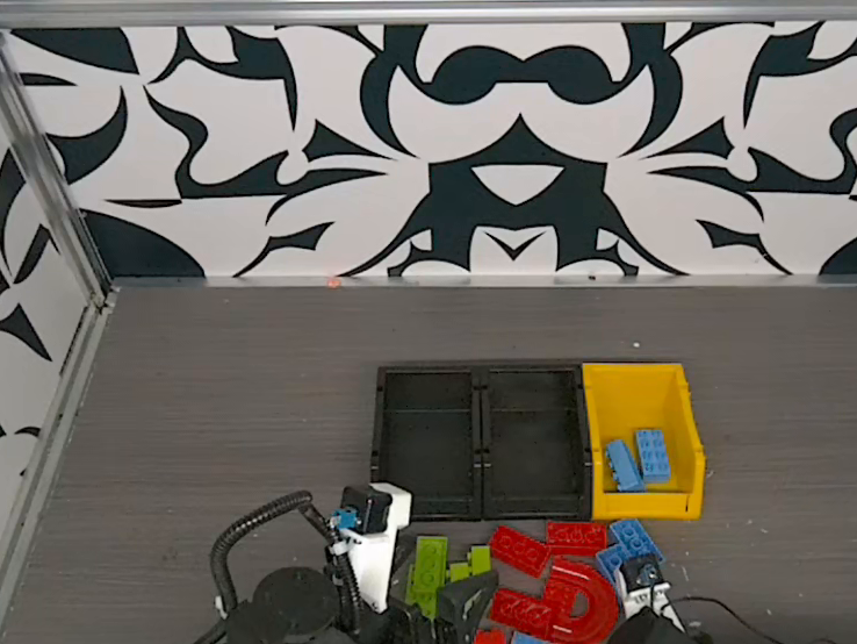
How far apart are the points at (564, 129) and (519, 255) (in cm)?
21.2
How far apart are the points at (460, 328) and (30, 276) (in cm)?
56.1
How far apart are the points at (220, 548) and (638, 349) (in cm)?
75.7
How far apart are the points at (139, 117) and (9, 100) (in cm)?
14.2
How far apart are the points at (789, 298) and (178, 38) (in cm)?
88.4
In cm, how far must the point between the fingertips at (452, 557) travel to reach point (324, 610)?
19.9
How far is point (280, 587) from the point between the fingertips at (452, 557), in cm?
20.6
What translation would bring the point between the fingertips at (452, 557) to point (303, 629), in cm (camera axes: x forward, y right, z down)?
-19.5, -9.0, 0.6
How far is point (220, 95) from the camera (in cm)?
106.0
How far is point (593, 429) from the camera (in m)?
0.991
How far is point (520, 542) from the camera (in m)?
0.967
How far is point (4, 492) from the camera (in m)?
1.076
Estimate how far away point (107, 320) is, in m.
1.232
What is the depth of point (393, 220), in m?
1.206
